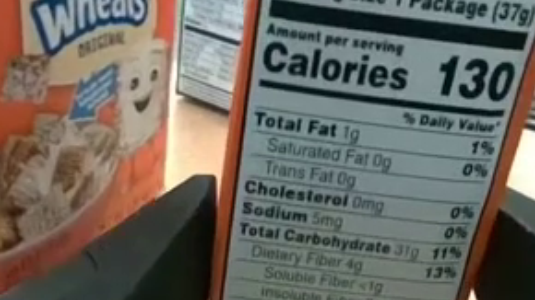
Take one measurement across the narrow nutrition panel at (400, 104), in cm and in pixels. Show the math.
Physical size ≈ 4.0 cm
Edges: (238, 70), (520, 129)
Size in the image = sqrt((520 - 238)^2 + (129 - 70)^2) = 288 px
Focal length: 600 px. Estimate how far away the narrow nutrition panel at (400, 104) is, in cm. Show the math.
Depth = focal length * physical size / size in the image = 600 * 4.0 / 288 = 8.3 cm
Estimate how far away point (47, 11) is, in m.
0.128
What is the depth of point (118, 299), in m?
0.064
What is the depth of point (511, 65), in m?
0.079
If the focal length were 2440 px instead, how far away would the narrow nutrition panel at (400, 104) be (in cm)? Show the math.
Depth = focal length * physical size / size in the image = 2440 * 4.0 / 288 = 33.9 cm
